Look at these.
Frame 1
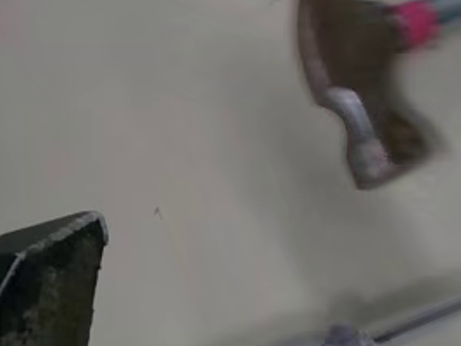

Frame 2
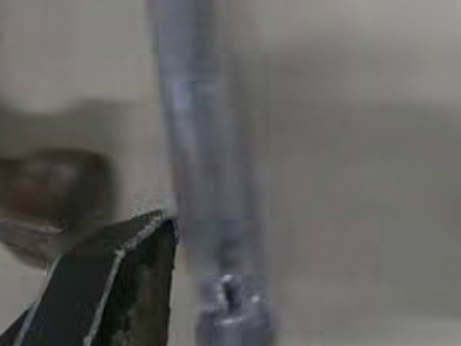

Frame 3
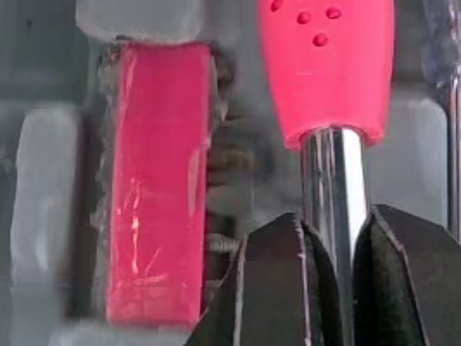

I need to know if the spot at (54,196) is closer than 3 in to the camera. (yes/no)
no
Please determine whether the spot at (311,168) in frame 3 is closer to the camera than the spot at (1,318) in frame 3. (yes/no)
yes
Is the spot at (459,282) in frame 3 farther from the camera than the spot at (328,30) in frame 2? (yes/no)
no
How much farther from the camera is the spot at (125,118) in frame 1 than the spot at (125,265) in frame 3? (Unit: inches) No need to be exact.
2 in
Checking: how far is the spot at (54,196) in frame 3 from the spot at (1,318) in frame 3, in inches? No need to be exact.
1 in
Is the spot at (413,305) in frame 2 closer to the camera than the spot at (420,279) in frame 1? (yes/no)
yes
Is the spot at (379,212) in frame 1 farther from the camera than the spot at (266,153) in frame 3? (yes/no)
yes
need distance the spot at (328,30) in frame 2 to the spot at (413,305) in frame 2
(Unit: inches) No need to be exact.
2 in
